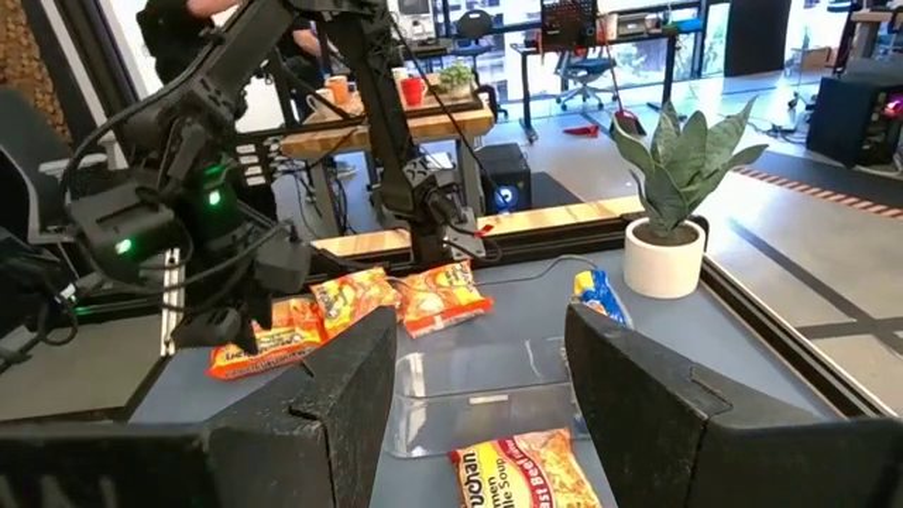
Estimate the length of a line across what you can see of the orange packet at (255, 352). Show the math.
True size: about 14.3 cm
Edges: (219, 379), (318, 309)
Size in the image = sqrt((318 - 219)^2 + (379 - 309)^2) = 121 px
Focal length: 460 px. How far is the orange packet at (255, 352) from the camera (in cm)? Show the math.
Depth = focal length * true size / size in the image = 460 * 14.3 / 121 = 54.4 cm
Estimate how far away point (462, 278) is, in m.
0.620
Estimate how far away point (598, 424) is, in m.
0.090
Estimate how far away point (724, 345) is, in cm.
50.5
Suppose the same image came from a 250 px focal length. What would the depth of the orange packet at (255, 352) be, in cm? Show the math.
Depth = focal length * true size / size in the image = 250 * 14.3 / 121 = 29.5 cm
